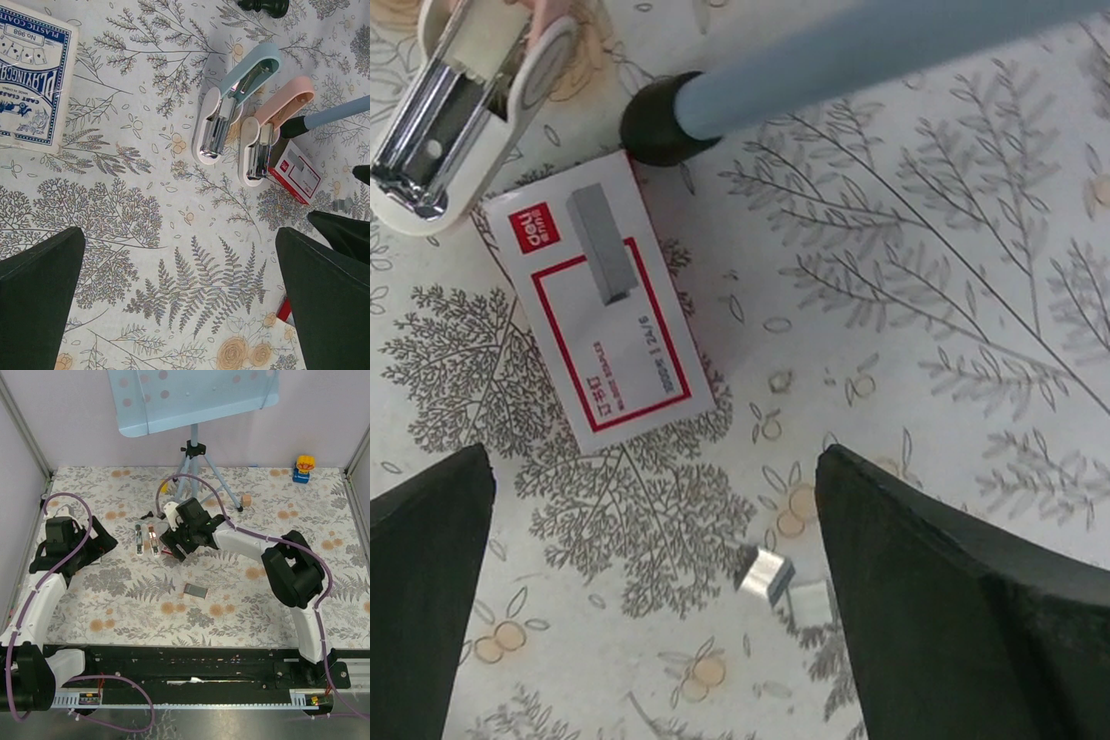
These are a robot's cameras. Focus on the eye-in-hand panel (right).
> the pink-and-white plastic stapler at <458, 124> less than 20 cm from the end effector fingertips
yes
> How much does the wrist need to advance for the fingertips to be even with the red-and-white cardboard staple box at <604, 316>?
The remaining forward travel before the fingers are even with the red-and-white cardboard staple box at <604, 316> is 3.6 cm.
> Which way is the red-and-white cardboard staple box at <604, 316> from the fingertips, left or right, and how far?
For the fingers to line up with the red-and-white cardboard staple box at <604, 316>, the hand should shift 1.2 cm left.
